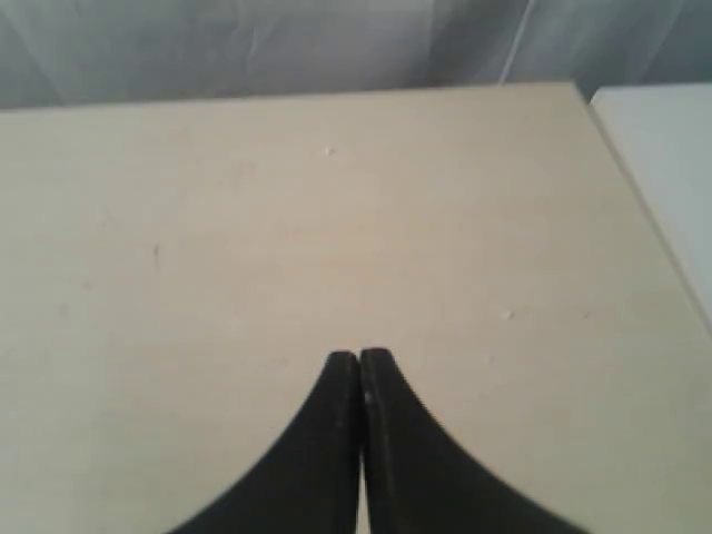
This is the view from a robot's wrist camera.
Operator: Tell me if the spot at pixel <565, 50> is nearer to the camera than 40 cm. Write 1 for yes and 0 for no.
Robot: 0
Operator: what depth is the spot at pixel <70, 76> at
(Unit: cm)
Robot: I'd estimate 70.6 cm.
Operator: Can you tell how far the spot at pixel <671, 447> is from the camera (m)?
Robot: The depth is 0.413 m.
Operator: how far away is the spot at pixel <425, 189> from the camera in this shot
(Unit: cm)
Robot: Looks like 53.8 cm.
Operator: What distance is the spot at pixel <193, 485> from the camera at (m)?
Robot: That's 0.377 m.
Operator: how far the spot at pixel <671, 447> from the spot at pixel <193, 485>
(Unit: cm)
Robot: 34.9 cm
